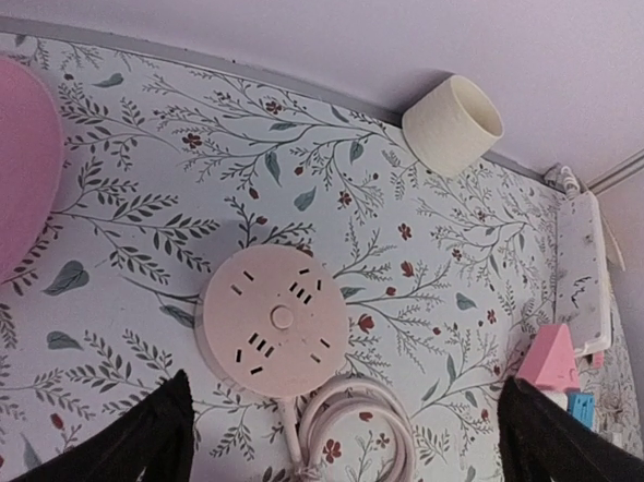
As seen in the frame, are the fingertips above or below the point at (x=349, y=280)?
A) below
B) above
A
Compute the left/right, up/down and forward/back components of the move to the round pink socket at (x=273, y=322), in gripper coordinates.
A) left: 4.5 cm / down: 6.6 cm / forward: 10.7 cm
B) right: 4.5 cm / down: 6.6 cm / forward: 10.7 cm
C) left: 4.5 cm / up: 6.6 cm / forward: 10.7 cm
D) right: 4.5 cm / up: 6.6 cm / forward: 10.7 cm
A
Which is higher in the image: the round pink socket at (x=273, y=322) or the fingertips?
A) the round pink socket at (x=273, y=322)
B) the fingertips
A
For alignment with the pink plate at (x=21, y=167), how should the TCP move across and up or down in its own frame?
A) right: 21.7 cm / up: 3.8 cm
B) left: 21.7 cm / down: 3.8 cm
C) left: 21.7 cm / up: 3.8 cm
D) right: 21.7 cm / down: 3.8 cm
C
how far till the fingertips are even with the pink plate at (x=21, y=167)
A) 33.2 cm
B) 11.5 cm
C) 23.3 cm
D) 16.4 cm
B
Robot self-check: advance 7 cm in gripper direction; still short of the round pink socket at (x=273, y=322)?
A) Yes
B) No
A
